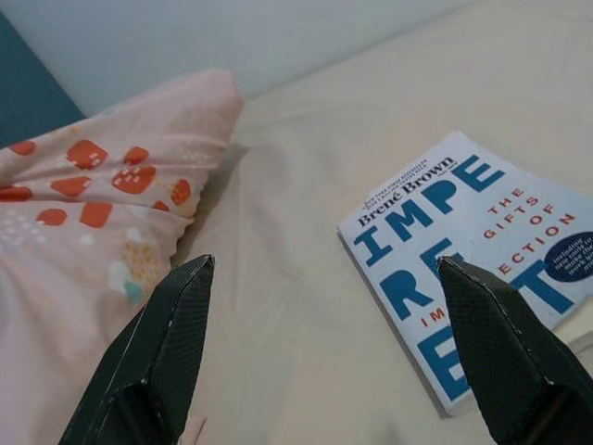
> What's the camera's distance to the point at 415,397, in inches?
Roughly 8.9 inches.
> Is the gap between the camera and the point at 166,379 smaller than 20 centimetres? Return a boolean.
True
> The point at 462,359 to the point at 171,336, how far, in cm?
~7.2 centimetres
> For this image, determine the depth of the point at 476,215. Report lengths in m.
About 0.279 metres.
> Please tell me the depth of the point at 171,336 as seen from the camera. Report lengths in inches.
It's about 3.0 inches away.
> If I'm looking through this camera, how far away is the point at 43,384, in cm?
Its depth is about 22.5 centimetres.
